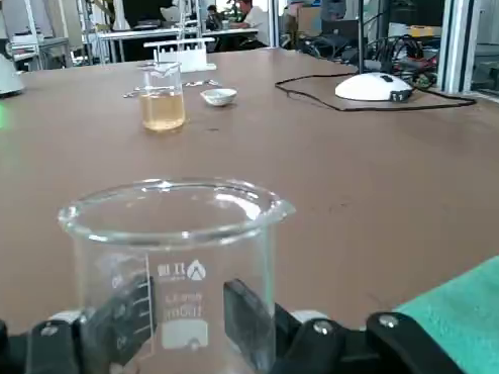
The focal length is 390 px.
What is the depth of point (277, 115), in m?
0.664
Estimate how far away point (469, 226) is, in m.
0.301
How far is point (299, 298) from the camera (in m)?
0.241
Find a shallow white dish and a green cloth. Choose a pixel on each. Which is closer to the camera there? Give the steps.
Shallow white dish: at (217, 97), depth ≈ 73.5 cm
Green cloth: at (480, 314), depth ≈ 20.0 cm
Comparison: 20.0 < 73.5
Answer: green cloth
